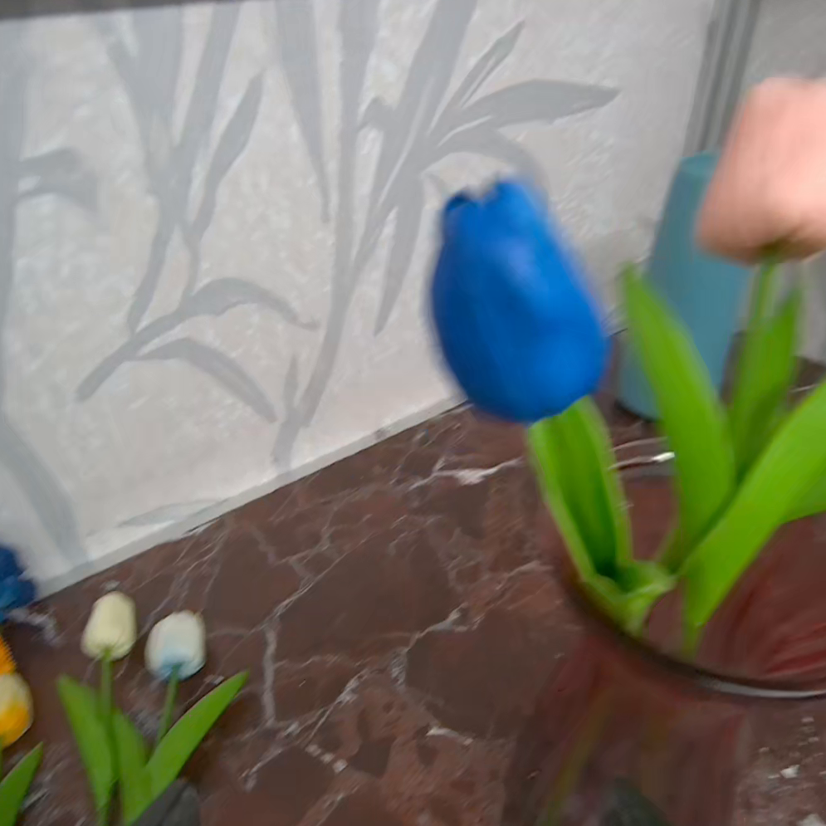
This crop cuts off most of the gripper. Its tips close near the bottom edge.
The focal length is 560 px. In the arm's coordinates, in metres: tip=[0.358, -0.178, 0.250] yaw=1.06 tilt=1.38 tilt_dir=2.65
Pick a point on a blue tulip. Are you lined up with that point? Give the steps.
Blue tulip: pixel (515, 314)
Going straight down, the gripper lands: below the picture
Gap right in the picture ≈ 0.027 m
Gap up in the picture ≈ 0.054 m
Picture right, in the arm's axes = (cos(yaw), sin(yaw)) = (cos(1.06), sin(1.06)) = (0.489, 0.872)
Picture up, in the arm's axes = (-sin(yaw), cos(yaw)) = (-0.872, 0.489)
Move = gap right × picture right + gap up × picture up = 0.027 × (0.489, 0.872) + 0.054 × (-0.872, 0.489) = (-0.034, 0.050) m
New position = tip + move = (0.358, -0.178) + (-0.034, 0.050) = (0.324, -0.128) m
Distance to move = √((-0.034)² + 0.050²) = 0.060 m
Lined up (within 0.02 m)? 0.060 ≥ 0.02, so no
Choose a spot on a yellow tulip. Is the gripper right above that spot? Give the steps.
Yellow tulip: pixel (0, 711)
Going straight down, the gripper lands: below the picture
Gap right in the picture ≈ -0.273 m
Gap up in the picture ≈ 0.164 m
Picture right, in the arm's axes = (cos(yaw), sin(yaw)) = (cos(1.06), sin(1.06)) = (0.489, 0.872)
Picture up, in the arm's axes = (-sin(yaw), cos(yaw)) = (-0.872, 0.489)
Move = gap right × picture right + gap up × picture up = -0.273 × (0.489, 0.872) + 0.164 × (-0.872, 0.489) = (-0.277, -0.158) m
New position = tip + move = (0.358, -0.178) + (-0.277, -0.158) = (0.081, -0.336) m
Distance to move = √((-0.277)² + (-0.158)²) = 0.319 m
Lined up (within 0.02 m)? 0.319 ≥ 0.02, so no
